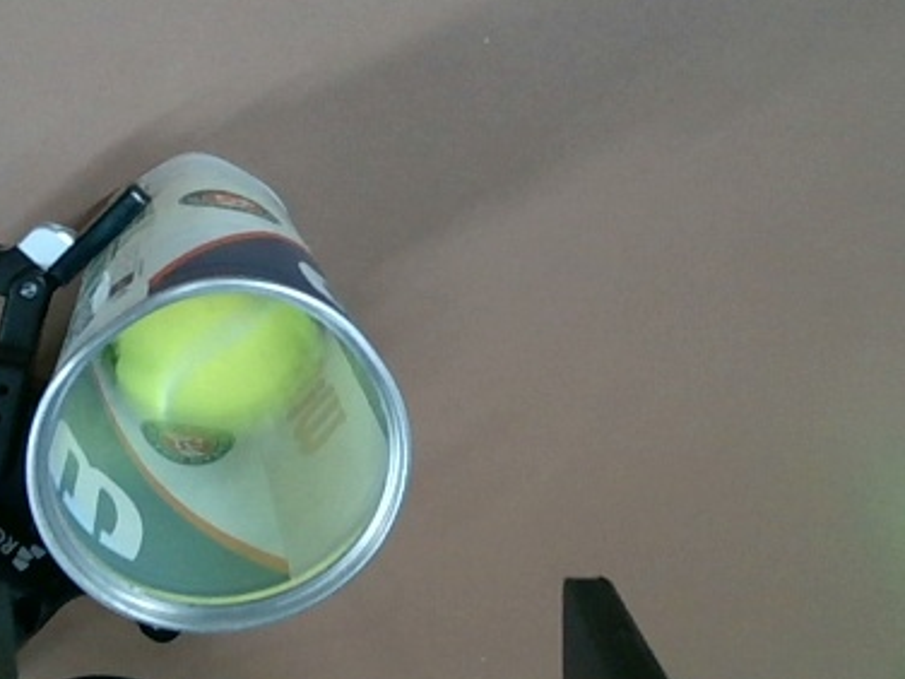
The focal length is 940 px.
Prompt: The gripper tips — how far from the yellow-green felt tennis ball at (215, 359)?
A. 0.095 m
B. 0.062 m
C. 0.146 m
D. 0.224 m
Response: A

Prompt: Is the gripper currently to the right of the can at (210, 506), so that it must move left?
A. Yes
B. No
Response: A

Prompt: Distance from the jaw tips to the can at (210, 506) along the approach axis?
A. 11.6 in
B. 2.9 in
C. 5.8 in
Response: B

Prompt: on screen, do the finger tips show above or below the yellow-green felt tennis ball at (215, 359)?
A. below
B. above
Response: A

